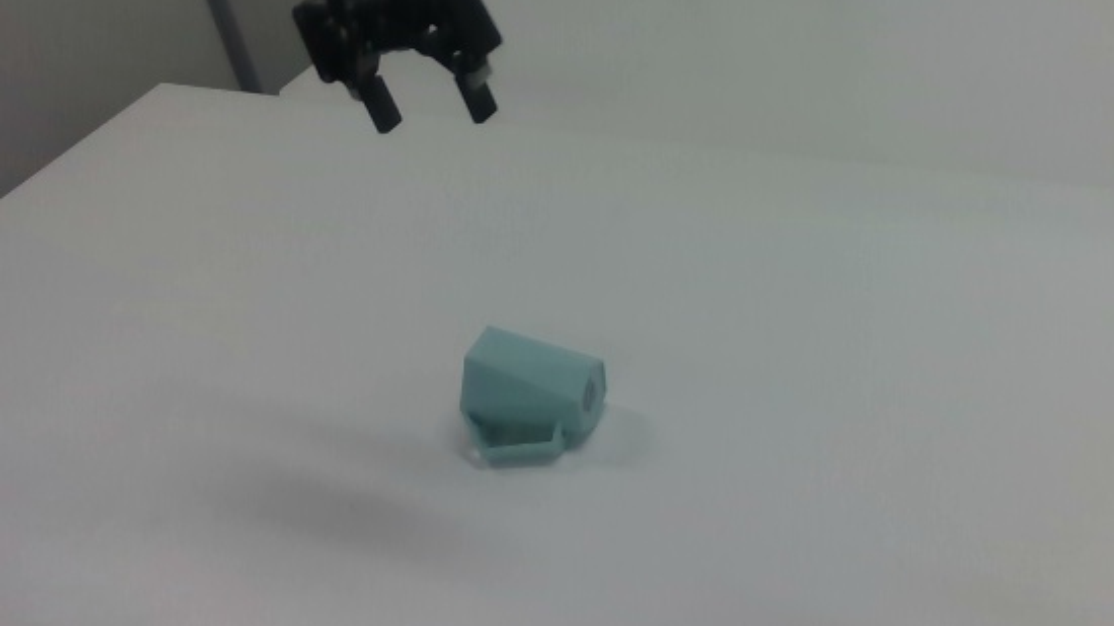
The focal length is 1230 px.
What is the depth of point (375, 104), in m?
0.865
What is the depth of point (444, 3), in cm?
77.2
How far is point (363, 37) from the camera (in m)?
0.826
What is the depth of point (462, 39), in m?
0.782
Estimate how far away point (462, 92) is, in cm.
81.1
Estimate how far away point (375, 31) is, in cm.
81.7
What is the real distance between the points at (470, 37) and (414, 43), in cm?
4.3
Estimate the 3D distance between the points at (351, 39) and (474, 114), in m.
0.098
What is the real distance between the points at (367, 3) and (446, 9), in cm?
6.6
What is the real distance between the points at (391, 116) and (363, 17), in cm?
8.9
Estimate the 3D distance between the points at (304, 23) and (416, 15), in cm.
9.9
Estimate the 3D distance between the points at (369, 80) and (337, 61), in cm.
2.7
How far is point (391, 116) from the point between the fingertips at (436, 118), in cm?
4.3
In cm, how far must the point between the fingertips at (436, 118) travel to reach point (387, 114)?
4.3
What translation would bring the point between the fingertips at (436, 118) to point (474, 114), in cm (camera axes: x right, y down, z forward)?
3.2, 0.0, -3.7
